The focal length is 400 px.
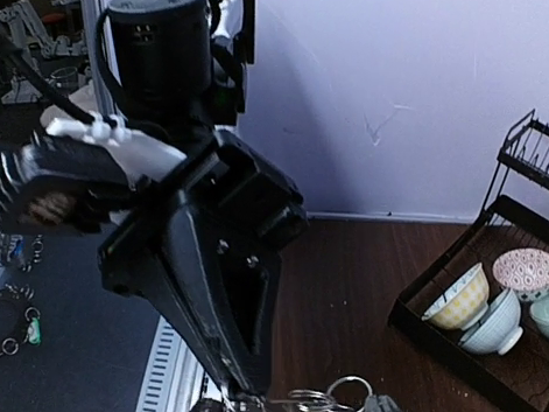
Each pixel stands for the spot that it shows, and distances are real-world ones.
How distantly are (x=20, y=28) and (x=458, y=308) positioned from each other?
1.346 m

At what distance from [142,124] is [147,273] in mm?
92

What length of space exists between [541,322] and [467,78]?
43.2cm

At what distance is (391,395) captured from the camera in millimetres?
475

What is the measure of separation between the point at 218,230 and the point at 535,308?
0.565 metres

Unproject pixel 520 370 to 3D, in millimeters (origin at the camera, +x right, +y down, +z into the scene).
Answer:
(362, 245, 473)

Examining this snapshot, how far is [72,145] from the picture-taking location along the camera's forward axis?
12.9cm

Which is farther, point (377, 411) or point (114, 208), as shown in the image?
point (114, 208)

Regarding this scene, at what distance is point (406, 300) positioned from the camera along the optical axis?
22.09 inches

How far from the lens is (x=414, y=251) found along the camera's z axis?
687mm

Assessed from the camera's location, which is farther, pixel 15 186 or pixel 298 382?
pixel 298 382

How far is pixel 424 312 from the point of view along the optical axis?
1.850ft

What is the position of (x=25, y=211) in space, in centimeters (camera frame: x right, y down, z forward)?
(-8.6, 0.2, 11.8)

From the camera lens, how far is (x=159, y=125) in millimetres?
218

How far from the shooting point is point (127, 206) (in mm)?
169

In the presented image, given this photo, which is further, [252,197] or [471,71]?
[471,71]

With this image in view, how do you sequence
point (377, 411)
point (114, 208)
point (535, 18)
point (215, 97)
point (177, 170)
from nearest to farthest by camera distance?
point (377, 411), point (114, 208), point (177, 170), point (215, 97), point (535, 18)

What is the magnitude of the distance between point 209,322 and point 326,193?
0.676m

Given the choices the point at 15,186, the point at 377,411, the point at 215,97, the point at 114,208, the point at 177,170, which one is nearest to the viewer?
the point at 377,411

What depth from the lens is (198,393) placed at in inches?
18.66

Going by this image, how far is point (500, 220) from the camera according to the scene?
0.746m

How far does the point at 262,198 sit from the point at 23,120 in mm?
3217

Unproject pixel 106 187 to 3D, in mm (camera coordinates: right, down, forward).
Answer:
(-61, -7, 136)
